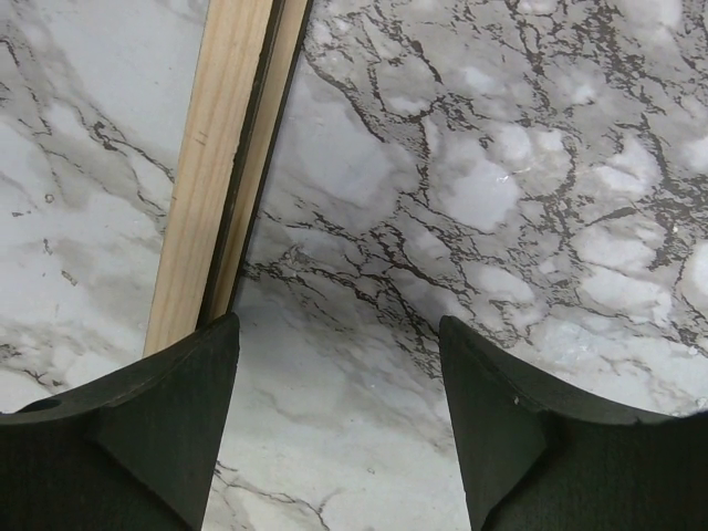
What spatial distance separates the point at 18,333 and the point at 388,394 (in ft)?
0.466

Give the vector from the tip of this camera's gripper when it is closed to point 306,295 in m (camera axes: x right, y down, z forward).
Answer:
(-0.011, -0.010, 0.002)

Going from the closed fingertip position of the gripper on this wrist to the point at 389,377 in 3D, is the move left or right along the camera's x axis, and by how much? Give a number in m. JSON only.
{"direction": "right", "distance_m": 0.019}

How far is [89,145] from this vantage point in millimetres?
136

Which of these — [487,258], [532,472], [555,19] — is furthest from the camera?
[487,258]

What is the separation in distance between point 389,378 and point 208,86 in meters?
0.114

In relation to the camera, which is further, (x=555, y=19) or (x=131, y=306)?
(x=131, y=306)

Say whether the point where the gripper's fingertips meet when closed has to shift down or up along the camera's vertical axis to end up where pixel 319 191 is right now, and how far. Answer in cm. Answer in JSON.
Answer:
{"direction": "up", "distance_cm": 4.4}

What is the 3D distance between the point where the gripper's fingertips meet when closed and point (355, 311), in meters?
0.008

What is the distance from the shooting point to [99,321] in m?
0.158

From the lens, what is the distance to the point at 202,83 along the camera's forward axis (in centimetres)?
12.0

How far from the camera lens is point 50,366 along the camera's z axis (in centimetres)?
16.7

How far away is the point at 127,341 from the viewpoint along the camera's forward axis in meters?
0.161

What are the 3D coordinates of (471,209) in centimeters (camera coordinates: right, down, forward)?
(3.6, -1.9, 13.7)

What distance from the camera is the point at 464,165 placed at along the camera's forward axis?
5.22 inches

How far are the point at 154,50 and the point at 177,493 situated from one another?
4.71 inches

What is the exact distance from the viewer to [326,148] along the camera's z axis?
5.23 inches

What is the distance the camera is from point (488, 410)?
94 millimetres

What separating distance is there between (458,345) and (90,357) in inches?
5.43

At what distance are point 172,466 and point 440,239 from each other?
0.322 feet

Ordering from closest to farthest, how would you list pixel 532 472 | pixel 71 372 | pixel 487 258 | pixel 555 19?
pixel 532 472, pixel 555 19, pixel 487 258, pixel 71 372

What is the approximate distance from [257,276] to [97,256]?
5.6 centimetres

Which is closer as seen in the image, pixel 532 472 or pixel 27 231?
pixel 532 472

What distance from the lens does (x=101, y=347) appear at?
0.533 feet

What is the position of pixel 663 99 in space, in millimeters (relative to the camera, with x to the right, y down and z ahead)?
(88, -49, 123)

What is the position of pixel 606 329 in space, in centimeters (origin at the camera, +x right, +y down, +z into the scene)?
(8.7, 2.0, 15.0)

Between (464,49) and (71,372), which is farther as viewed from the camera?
(71,372)
